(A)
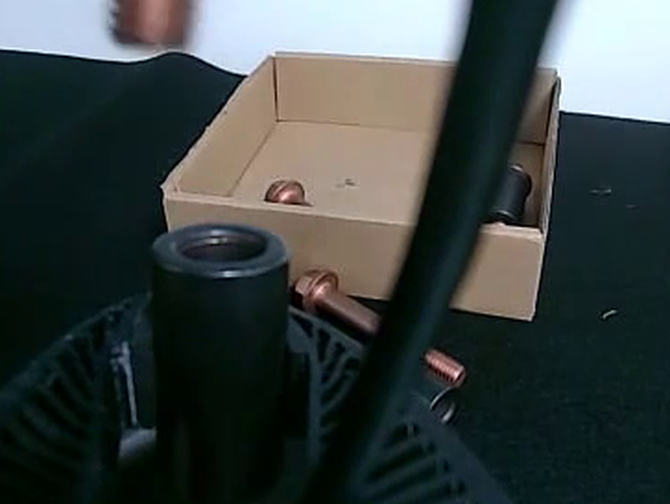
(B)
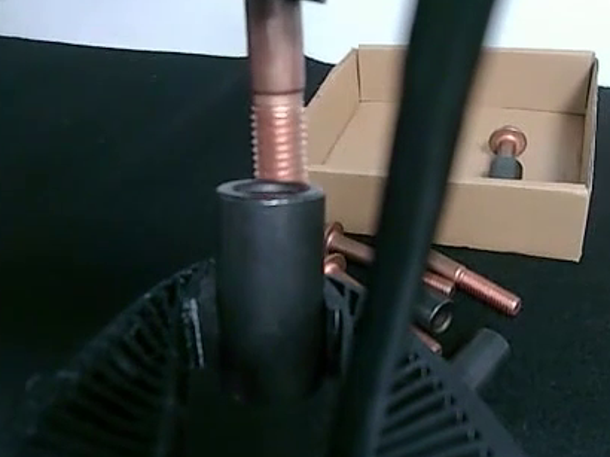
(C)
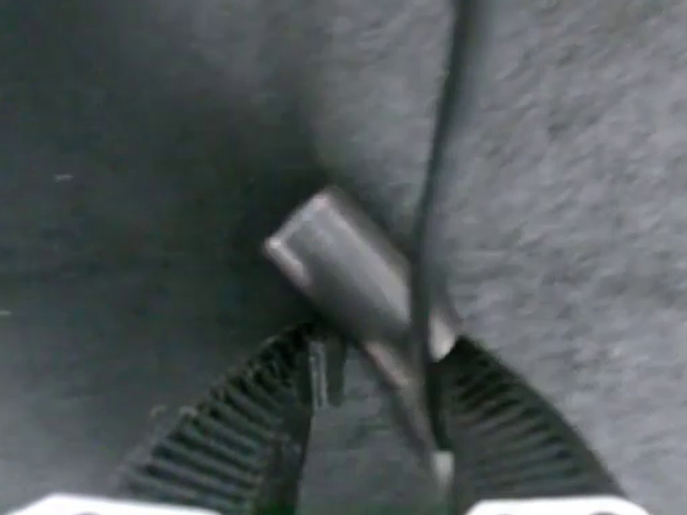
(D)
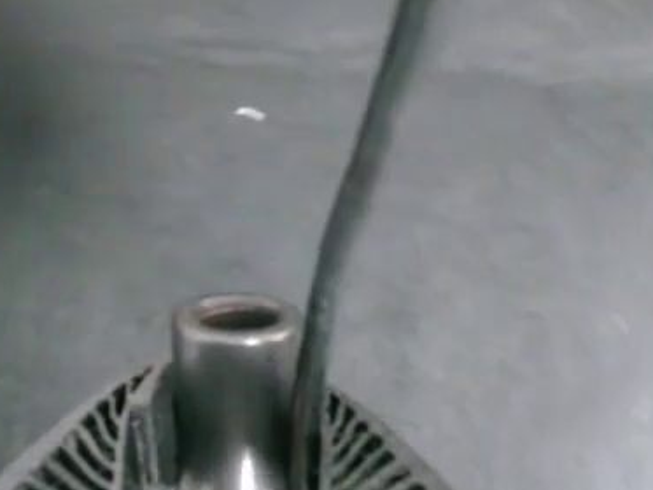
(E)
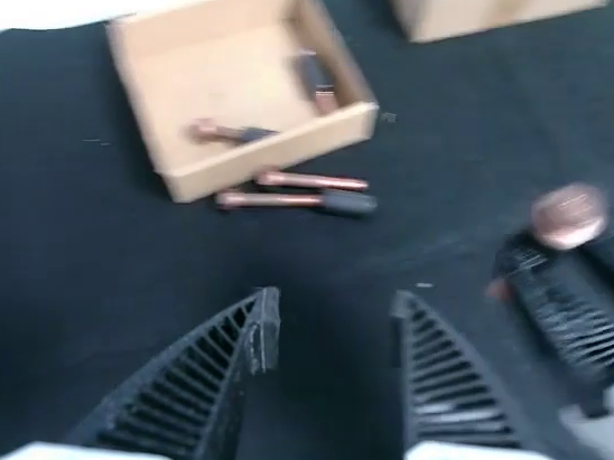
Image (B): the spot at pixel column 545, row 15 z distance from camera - 16.2 inches
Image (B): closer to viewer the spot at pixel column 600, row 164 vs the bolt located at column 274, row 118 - the bolt located at column 274, row 118
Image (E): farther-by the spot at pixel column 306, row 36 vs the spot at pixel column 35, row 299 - 3.1 inches
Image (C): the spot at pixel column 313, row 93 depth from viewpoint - 4.3 inches
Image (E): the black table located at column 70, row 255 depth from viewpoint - 13.7 inches
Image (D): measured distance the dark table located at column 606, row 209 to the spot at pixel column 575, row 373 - 2.1 inches
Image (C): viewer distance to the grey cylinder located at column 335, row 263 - 4.5 inches
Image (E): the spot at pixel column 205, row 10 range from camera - 15.7 inches
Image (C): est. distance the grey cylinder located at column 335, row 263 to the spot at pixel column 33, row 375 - 2.9 inches
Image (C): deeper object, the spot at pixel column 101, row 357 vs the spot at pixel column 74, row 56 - the spot at pixel column 101, row 357
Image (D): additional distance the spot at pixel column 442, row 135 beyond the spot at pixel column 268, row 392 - 5.8 inches
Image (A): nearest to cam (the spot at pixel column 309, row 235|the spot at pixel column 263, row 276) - the spot at pixel column 263, row 276
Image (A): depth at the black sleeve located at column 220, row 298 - 4.0 inches
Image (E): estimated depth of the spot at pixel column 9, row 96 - 15.8 inches
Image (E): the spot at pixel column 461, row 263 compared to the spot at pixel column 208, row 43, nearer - the spot at pixel column 461, row 263
